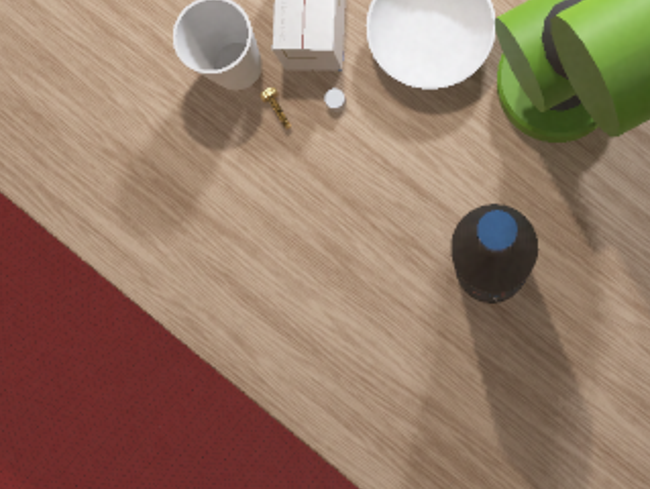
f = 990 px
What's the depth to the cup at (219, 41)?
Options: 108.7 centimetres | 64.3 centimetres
108.7 centimetres

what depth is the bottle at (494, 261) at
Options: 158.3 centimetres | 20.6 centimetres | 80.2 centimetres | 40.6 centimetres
80.2 centimetres

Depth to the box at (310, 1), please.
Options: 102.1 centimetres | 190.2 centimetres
102.1 centimetres

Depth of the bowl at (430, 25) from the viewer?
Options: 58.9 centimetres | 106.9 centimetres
106.9 centimetres

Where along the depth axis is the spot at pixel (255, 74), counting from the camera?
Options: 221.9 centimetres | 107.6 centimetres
107.6 centimetres

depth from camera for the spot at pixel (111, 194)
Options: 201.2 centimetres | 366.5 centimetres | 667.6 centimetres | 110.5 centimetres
110.5 centimetres

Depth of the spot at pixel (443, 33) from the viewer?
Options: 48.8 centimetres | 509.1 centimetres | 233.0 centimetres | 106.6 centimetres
106.6 centimetres

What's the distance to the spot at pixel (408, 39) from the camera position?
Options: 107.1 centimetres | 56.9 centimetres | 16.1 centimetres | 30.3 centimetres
107.1 centimetres

